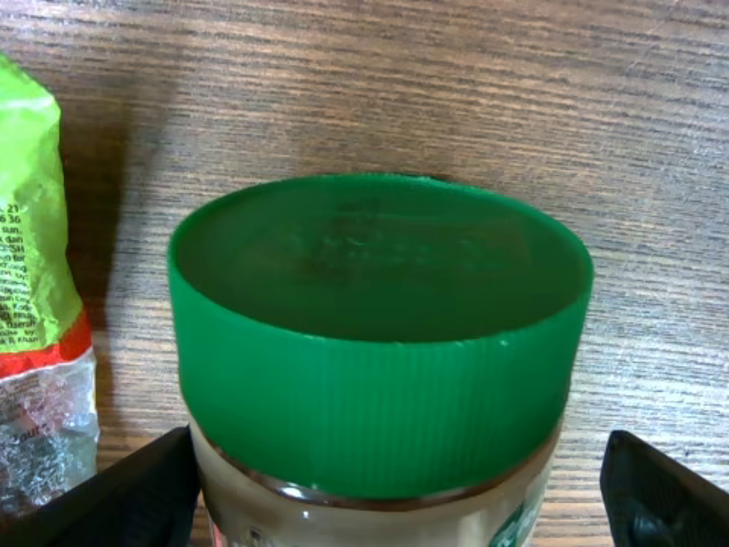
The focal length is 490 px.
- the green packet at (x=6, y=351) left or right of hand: left
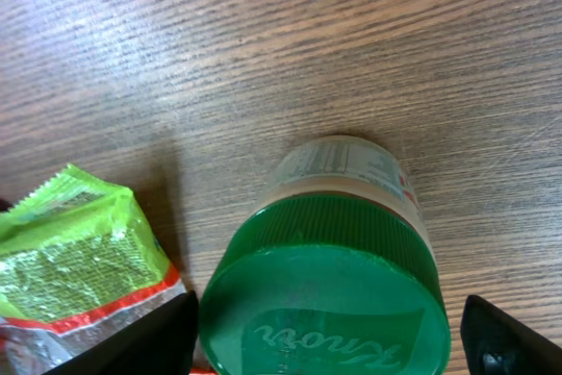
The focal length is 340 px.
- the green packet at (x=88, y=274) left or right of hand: left
